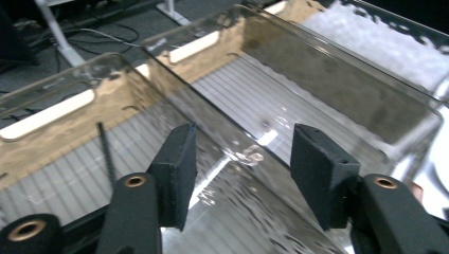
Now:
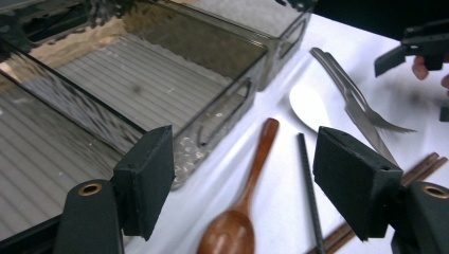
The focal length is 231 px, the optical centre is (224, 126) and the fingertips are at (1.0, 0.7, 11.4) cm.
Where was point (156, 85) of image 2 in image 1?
[282, 120]
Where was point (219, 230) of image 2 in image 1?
out of view
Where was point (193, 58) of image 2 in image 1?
[316, 93]
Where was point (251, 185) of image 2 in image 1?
out of view
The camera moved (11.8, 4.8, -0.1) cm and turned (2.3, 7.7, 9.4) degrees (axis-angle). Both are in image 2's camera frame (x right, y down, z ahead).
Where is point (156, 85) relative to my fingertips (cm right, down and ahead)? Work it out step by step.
Match in image 1: (282, 120)
Lens distortion: small
Corrected for the turn = (282, 120) rotated by (-2.3, -7.7, -9.4) degrees = (249, 123)
Parallax in x = 249 - 156 = 93 px
Pixels from centre = 249 - 224 = 25 px
Depth = (focal length · move right - pixels from centre · move ahead) / parallax = (231 · 11.8 - 25 · (-0.1)) / 93 = (2725.8 - (-2.5)) / 93 = 2728.3 / 93 = 29.3 cm
Right of the camera ≈ -8.8 cm
Down from the camera ≈ -5.3 cm
From the fingertips = (right, down, depth) - fingertips = (-8.8, -5.3, 29.3) - (1.0, 0.7, 11.4) = (-9.8, -6.0, 17.9) cm
Between the fingers? no
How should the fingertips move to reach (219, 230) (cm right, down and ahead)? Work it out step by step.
Match in image 1: out of view, so can't triangulate
Estimated depth ≈ 17.5 cm
Right of the camera = (x - centre x) · depth / focal length = (219 - 224) · 17.5 / 231 = -0.4 cm
Down from the camera = (y - centre y) · depth / focal length = (230 - 126) · 17.5 / 231 = 7.9 cm
From the fingertips = (right, down, depth) - fingertips = (-0.4, 7.9, 17.5) - (1.0, 0.7, 11.4) = (-1.4, 7.2, 6.1) cm
Between the fingers? no
